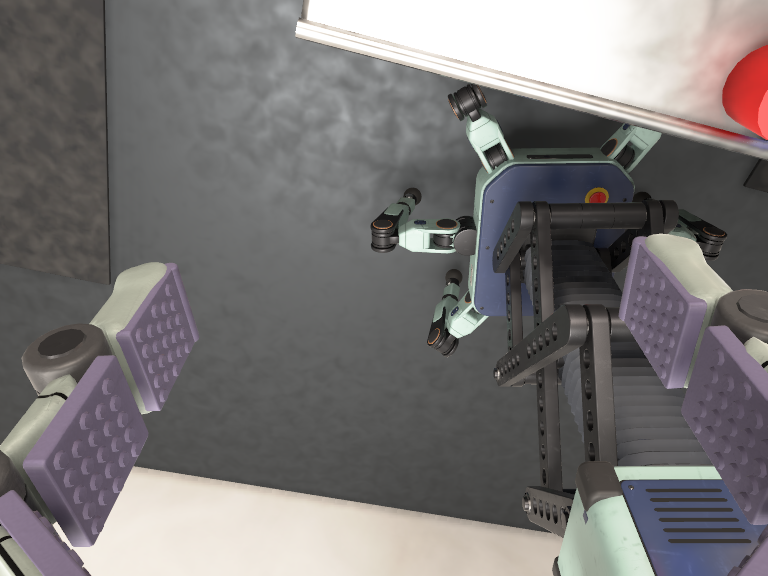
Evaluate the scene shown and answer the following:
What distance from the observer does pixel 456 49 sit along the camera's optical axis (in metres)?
0.480

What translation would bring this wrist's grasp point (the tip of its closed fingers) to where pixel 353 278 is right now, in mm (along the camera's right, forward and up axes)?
(-92, 1481, 27)

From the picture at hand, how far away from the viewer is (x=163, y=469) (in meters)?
2.076

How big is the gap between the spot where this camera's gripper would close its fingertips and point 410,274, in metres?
1.475

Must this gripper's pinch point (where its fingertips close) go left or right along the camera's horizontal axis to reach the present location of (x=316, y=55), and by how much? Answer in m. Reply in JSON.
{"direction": "left", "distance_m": 0.158}

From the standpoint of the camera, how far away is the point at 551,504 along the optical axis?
2.510ft

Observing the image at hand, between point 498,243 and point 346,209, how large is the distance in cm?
50.7

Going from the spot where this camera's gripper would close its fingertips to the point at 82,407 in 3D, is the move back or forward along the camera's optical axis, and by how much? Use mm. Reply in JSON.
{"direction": "back", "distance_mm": 44}

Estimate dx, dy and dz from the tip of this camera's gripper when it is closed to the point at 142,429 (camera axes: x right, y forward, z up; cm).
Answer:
(-5.4, -2.4, -2.9)

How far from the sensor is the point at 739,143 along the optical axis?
0.510 metres

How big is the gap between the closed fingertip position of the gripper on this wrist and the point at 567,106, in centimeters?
41.8

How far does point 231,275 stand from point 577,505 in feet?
4.015

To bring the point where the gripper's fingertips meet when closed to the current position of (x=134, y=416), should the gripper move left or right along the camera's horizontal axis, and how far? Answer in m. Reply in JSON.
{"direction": "left", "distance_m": 0.054}

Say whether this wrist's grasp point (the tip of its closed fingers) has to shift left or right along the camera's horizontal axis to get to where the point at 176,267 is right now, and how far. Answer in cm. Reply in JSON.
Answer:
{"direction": "left", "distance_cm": 5.4}

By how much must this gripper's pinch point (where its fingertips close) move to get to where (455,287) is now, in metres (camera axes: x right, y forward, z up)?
(0.186, 1.378, 0.001)

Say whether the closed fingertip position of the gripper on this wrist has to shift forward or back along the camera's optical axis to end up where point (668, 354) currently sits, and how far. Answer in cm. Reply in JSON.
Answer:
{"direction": "back", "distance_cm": 2.3}

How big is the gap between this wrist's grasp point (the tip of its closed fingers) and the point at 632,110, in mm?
442

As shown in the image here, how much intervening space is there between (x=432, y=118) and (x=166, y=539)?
157.5 centimetres

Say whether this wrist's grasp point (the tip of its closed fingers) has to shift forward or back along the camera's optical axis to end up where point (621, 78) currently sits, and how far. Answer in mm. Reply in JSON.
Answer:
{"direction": "forward", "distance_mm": 352}

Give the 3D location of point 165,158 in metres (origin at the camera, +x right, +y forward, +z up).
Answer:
(-0.549, 1.431, 0.326)
